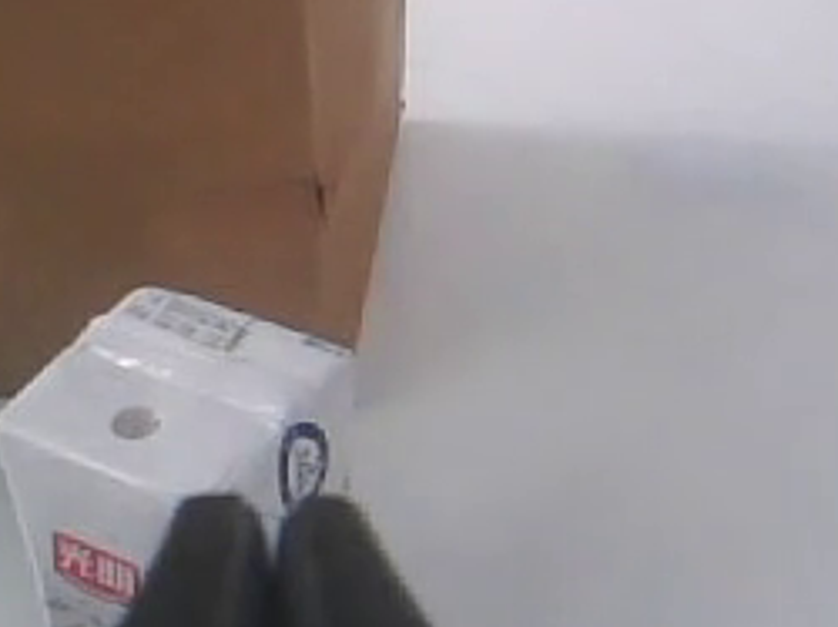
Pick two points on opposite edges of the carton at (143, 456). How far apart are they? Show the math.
True span ≈ 6.0 cm
Edge pixels: (25, 547), (302, 335)
Span in pixels = √((302 - 25)² + (547 - 335)²) = 349 px
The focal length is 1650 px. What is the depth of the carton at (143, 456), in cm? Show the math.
Distance from the camera = focal length · true span / span in pixels = 1650 · 6.0 / 349 = 28.4 cm
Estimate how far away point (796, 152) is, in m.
0.49
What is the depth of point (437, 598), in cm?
35.7
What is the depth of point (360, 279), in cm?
41.6
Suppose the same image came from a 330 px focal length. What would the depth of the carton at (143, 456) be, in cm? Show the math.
Distance from the camera = focal length · true span / span in pixels = 330 · 6.0 / 349 = 5.7 cm
